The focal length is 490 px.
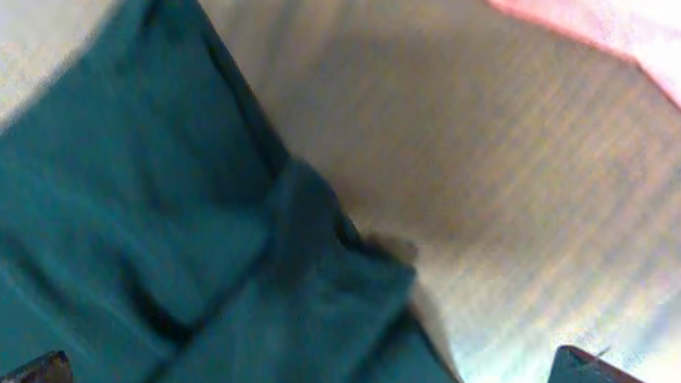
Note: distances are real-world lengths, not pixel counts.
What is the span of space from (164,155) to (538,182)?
15.1 cm

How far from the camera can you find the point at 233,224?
0.20m

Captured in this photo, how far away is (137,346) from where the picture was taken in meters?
0.20

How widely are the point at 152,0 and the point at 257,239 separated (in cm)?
12.1

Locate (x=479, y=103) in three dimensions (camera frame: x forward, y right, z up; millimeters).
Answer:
(180, 50, 32)

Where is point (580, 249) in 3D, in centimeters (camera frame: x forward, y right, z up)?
(16.7, 8.0, -2.0)

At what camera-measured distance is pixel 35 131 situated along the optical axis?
22.9 cm

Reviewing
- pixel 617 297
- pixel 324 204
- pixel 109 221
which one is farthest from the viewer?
pixel 109 221

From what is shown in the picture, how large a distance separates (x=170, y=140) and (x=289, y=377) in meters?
0.11

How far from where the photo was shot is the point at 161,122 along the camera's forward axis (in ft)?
0.69

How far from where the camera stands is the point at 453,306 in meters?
0.17

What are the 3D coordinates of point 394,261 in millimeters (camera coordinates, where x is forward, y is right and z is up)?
(181, 20, -26)

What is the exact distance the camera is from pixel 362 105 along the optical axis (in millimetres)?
190

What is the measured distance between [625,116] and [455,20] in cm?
6.7

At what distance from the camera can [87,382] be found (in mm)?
205

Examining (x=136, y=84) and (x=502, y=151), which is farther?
(x=136, y=84)

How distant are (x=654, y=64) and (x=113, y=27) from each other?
0.22 meters

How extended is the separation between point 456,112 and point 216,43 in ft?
0.35

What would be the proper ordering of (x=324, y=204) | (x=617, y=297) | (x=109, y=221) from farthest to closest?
(x=109, y=221), (x=324, y=204), (x=617, y=297)

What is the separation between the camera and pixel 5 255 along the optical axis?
0.23m

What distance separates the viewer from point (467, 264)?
175 mm

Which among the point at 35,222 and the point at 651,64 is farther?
the point at 35,222
